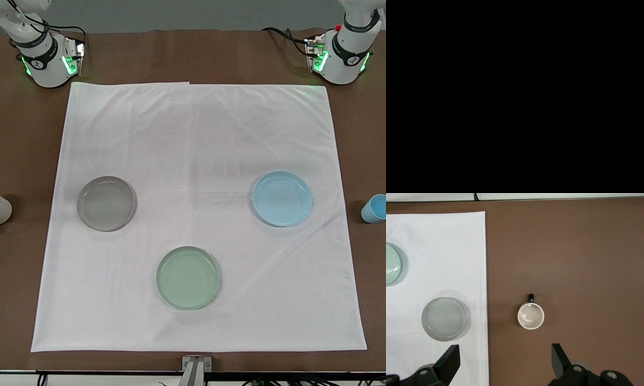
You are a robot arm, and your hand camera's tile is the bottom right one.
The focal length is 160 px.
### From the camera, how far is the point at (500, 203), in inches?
24.8 in

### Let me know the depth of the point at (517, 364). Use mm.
649 mm

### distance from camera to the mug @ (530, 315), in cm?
63.6 cm

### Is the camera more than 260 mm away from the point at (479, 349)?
yes

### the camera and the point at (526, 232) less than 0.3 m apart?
no

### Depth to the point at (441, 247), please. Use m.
0.645 m

